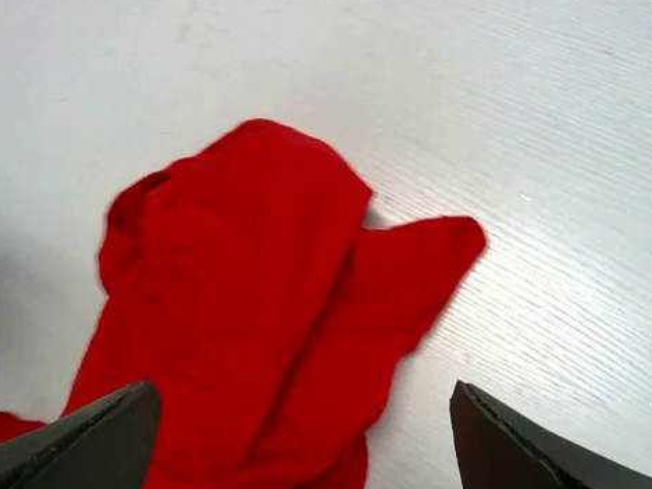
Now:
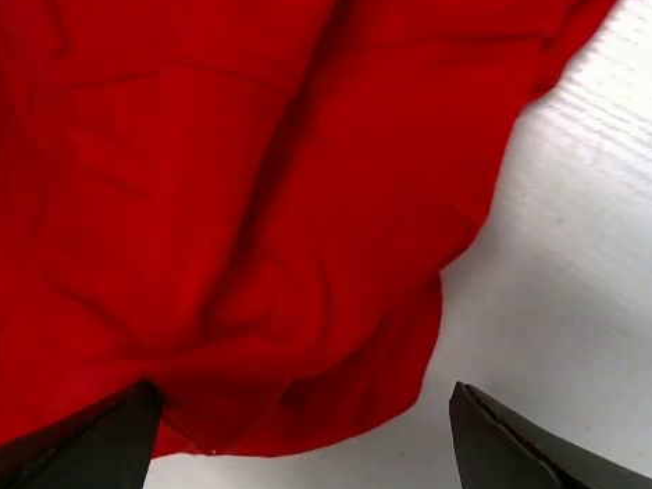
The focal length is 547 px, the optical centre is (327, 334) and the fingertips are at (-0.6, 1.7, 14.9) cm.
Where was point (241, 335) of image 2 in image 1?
[267, 461]
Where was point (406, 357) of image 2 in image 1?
out of view
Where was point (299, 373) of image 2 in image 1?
[298, 478]
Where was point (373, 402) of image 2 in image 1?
out of view
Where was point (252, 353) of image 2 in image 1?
[275, 468]
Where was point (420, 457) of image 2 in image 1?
out of view
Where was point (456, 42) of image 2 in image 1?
[369, 329]
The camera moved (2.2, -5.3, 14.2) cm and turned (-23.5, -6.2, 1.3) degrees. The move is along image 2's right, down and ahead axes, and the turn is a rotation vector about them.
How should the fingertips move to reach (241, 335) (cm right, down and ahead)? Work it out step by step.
Same point in image 1: (267, 461)
Lens distortion: small
With the camera's turn undone = (267, 461) rotated by (23.5, 6.2, -1.3) degrees = (328, 234)
Shift in y = 234 − 335 = -101 px
Pixels from centre = 234 − 334 = -100 px
Depth = (focal length × move down − pixels from centre × move ahead) ÷ shift = (547 × (-5.3) − (-100) × 14.2) ÷ (-101) = (-2899.1 − (-1420)) ÷ (-101) = -1479.1 ÷ (-101) = 14.6 cm
Right of the camera = (x − centre x) × depth ÷ focal length = (241 − 327) × 14.6 ÷ 547 = -2.3 cm
Down from the camera = (y − centre y) × depth ÷ focal length = (335 − 334) × 14.6 ÷ 547 = 0.0 cm
From the fingertips = (right, down, depth) − fingertips = (-2.3, 0.0, 14.6) − (-0.6, 1.7, 14.9) = (-1.7, -1.7, -0.3) cm
Between the fingers? maybe
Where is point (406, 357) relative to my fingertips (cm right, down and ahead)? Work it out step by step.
Same point in image 1: out of view, so can't triangulate
Depth ≈ 19.4 cm
Right of the camera = (x − centre x) × depth ÷ focal length = (406 − 327) × 19.4 ÷ 547 = 2.8 cm
Down from the camera = (y − centre y) × depth ÷ focal length = (357 − 334) × 19.4 ÷ 547 = 0.8 cm
From the fingertips = (right, down, depth) − fingertips = (2.8, 0.8, 19.4) − (-0.6, 1.7, 14.9) = (3.4, -0.9, 4.5) cm
Between the fingers? no
